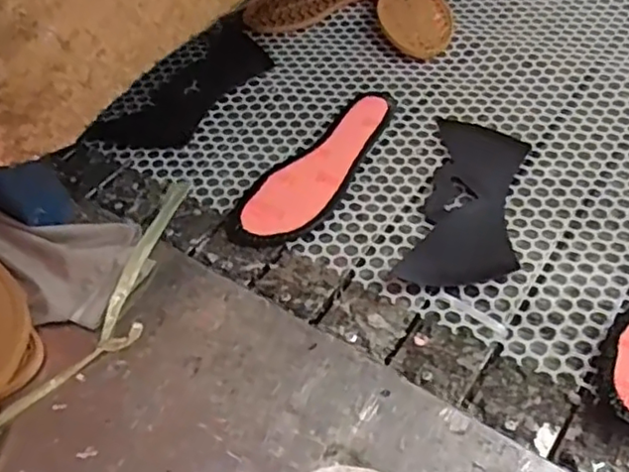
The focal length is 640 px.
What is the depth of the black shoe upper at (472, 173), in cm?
58.2
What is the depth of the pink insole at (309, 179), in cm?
61.9
